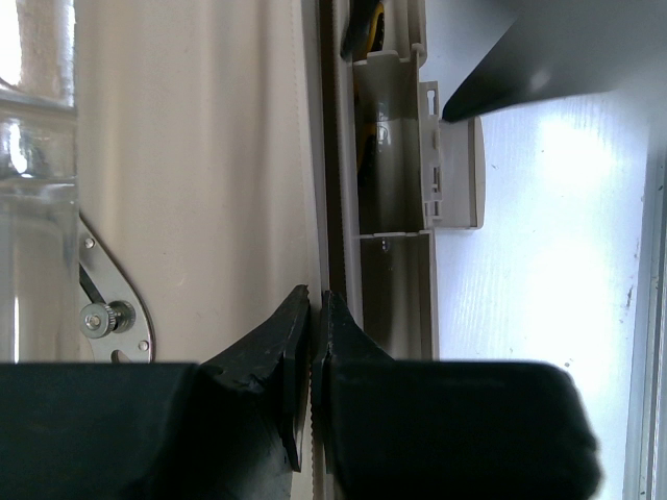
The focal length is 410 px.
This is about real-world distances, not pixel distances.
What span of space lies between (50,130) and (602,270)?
38.5 cm

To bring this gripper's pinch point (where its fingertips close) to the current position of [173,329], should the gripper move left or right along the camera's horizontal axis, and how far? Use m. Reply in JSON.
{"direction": "left", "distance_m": 0.079}

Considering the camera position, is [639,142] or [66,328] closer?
[66,328]

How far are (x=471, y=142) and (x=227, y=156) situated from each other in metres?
0.200

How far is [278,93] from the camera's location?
0.196 m

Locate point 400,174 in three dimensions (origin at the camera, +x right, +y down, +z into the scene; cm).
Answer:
(3.8, -4.5, 23.1)

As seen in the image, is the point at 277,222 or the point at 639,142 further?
the point at 639,142

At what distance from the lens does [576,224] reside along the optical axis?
0.309m

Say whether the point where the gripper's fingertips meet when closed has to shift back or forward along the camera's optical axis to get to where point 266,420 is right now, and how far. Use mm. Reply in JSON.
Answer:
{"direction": "back", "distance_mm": 98}

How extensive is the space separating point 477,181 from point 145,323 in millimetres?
255

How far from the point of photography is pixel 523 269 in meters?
0.314

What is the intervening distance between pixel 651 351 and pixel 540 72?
10.69 inches

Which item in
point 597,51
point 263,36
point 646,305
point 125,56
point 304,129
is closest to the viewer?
point 597,51

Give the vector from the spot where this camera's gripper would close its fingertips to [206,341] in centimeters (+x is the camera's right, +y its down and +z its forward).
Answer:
(-5.8, 2.8, 5.9)

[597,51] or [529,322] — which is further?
[529,322]

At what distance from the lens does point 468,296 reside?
320 millimetres

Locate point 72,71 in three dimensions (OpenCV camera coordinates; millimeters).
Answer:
(-154, -107, 238)

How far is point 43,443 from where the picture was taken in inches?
1.17

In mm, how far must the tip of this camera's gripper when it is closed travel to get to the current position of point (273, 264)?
60

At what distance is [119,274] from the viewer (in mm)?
231

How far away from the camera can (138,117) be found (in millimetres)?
231

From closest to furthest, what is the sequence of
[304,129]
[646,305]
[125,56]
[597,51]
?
[597,51], [304,129], [125,56], [646,305]

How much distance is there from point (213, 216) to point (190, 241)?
1.9cm

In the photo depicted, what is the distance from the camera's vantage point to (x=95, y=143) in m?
0.238

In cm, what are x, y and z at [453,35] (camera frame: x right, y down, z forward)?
(9.6, -17.5, 32.5)

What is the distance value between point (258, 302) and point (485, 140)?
22.4cm

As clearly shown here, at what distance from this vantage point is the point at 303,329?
0.107m
